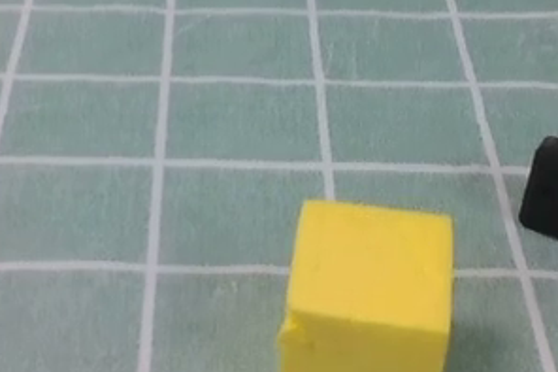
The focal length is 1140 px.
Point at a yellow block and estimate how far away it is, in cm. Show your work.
Pixel: (370, 312)
Endpoints: (287, 298), (451, 326)
Apparent span = √((451 - 287)² + (326 - 298)²) = 166 px
Physical span ≈ 3.4 cm
Distance from the camera = focal length · physical span / apparent span = 1140 · 3.4 / 166 = 23.3 cm
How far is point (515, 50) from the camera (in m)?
0.374
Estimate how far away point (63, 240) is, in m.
0.303
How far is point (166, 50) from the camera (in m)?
0.370
